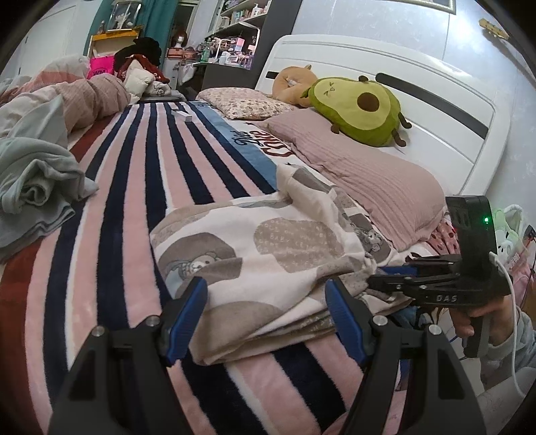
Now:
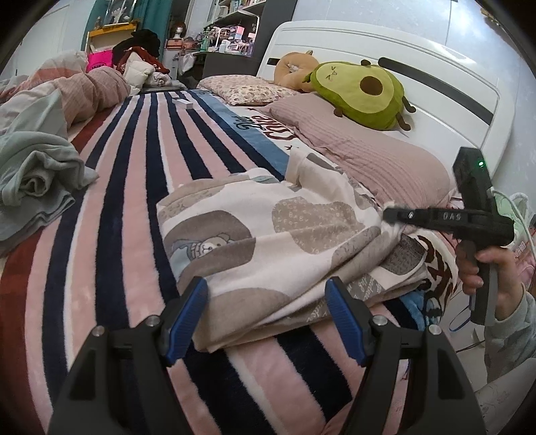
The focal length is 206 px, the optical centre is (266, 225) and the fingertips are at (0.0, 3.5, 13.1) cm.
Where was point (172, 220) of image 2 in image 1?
[162, 244]
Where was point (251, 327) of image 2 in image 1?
[245, 339]
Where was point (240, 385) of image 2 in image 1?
[240, 399]
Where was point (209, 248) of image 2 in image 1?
[198, 267]
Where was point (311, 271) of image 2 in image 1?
[298, 285]
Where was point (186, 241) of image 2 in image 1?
[177, 262]
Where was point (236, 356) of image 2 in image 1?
[235, 370]
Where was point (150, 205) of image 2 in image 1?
[150, 221]
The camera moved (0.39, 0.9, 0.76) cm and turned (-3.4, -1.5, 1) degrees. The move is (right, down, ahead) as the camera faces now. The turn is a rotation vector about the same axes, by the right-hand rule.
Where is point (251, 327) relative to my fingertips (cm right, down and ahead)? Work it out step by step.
In image 1: (245, 339)
Lens distortion: too large to triangulate
Depth ≈ 11.7 cm
Right of the camera ≈ -1.0 cm
Down from the camera ≈ 6.4 cm
Offset = (right, down, depth) - fingertips = (-1.0, 6.4, 11.7) - (0.0, 3.5, 13.1) = (-1.0, 2.9, -1.4) cm
Between the fingers? no
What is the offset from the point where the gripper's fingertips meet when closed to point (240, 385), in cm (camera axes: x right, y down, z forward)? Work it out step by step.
In image 1: (240, 399)
Lens distortion: too large to triangulate
Depth ≈ 11.3 cm
Right of the camera ≈ -1.8 cm
Down from the camera ≈ 11.4 cm
Offset = (right, down, depth) - fingertips = (-1.8, 11.4, 11.3) - (0.0, 3.5, 13.1) = (-1.8, 7.9, -1.8) cm
Between the fingers? no
